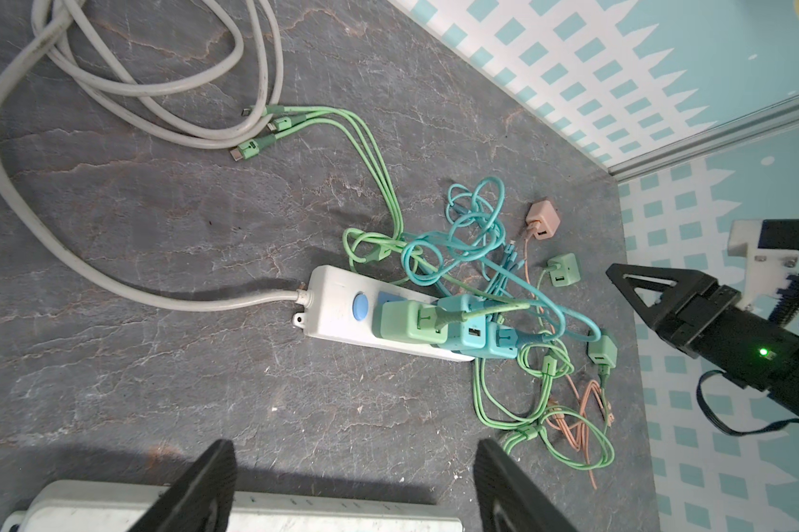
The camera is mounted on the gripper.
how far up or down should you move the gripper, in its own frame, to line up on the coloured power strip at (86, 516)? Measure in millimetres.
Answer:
The gripper should go 79 mm down.
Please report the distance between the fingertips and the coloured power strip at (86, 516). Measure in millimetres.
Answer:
Estimated at 153 mm.
